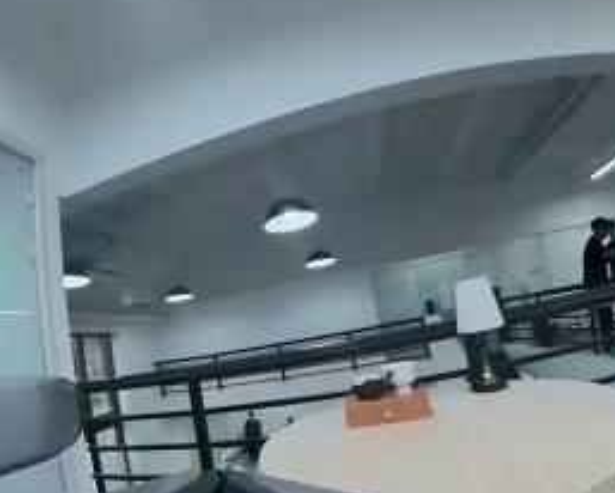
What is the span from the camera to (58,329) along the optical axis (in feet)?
5.043

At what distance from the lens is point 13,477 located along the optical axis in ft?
3.397

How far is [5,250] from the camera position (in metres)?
1.390

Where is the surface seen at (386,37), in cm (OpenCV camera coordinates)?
(42.6, -107.1, 179.4)

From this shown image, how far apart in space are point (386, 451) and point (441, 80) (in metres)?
1.668

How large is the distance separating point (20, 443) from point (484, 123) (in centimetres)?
547.9

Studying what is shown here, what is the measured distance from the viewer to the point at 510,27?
1.705m

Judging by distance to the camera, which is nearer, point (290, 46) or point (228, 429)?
point (290, 46)

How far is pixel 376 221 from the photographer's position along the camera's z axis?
6361mm

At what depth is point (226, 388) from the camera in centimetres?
620.5

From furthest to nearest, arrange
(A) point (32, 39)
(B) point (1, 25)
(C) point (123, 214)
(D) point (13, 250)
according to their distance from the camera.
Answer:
(C) point (123, 214)
(A) point (32, 39)
(B) point (1, 25)
(D) point (13, 250)

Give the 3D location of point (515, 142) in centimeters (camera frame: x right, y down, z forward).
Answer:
(305.3, -156.0, 512.8)

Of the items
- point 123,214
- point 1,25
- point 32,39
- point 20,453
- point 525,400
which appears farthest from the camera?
point 123,214

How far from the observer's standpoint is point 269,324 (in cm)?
629.4

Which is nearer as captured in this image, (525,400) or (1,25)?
(525,400)

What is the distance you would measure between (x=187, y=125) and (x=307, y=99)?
633mm

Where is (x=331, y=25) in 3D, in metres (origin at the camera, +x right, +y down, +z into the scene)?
(0.161, -1.196, 1.875)

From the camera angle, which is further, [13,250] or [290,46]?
[290,46]

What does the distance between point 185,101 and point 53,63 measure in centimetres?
114.1

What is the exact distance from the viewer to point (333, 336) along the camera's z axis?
6069 millimetres

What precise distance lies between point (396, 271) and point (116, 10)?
18.192 feet

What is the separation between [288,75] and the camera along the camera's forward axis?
1.814m

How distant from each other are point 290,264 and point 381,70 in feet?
15.816
